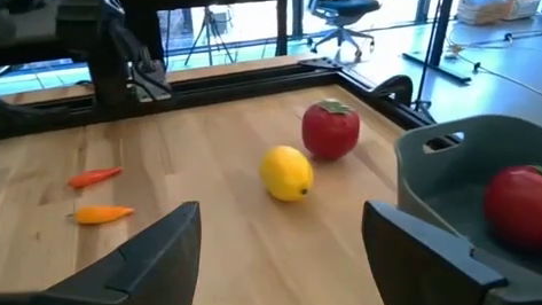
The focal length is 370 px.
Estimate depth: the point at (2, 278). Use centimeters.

29.5 centimeters.

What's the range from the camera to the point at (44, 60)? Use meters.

0.762 meters.

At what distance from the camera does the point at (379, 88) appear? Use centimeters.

55.6 centimeters.

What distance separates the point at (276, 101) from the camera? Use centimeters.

59.3 centimeters.

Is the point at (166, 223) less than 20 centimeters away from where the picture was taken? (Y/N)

Y.

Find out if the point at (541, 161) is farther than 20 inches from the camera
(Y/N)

N.

